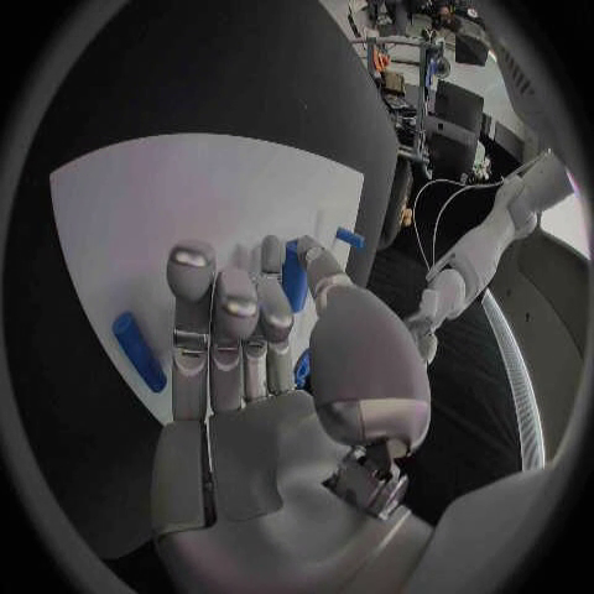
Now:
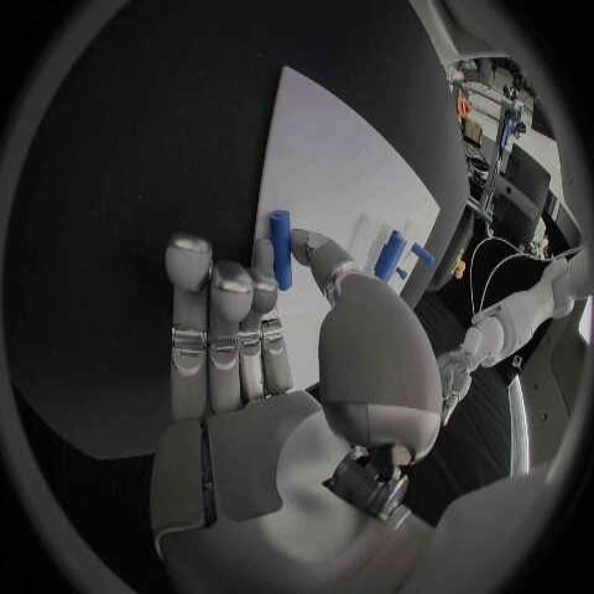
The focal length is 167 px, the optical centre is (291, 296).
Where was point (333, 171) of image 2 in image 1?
[163, 232]
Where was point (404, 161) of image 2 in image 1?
[285, 145]
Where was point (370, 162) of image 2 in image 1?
[221, 180]
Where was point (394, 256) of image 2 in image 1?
[300, 273]
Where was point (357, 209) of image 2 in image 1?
[224, 248]
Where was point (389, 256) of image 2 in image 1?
[293, 276]
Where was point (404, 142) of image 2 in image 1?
[278, 122]
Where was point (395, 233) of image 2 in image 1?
[296, 242]
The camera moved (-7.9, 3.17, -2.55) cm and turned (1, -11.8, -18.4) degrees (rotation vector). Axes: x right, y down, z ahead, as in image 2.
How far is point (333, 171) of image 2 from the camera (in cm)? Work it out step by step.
Match in image 1: (163, 232)
Lens distortion: too large to triangulate
Depth ≈ 11.7 cm
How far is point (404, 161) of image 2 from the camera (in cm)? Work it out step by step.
Match in image 1: (285, 145)
Lens distortion: too large to triangulate
Depth ≈ 14.4 cm
